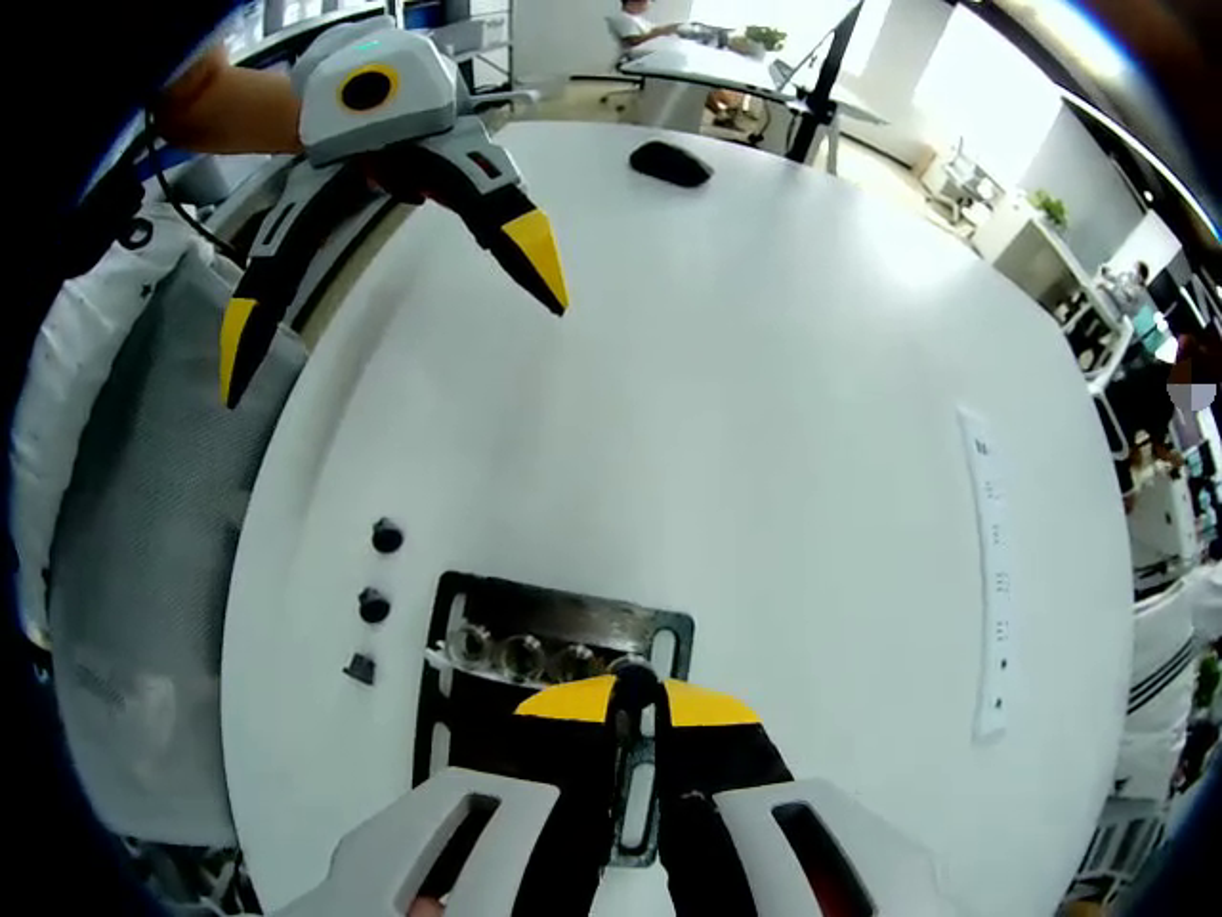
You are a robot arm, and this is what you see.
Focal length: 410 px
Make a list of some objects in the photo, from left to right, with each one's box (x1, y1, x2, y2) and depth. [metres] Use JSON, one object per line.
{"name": "white desk", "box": [221, 122, 1132, 917], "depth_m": 0.253}
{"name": "small black knob", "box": [344, 653, 376, 686], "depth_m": 0.170}
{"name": "small black knob", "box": [359, 588, 391, 625], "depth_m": 0.181}
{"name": "small black knob", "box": [372, 518, 403, 554], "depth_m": 0.194}
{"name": "silver metal cylinder", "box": [445, 623, 493, 667], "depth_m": 0.149}
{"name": "silver metal cylinder", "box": [496, 634, 546, 680], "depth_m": 0.150}
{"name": "silver metal cylinder", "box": [548, 644, 601, 684], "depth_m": 0.149}
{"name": "black computer mouse", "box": [630, 139, 714, 187], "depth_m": 0.342}

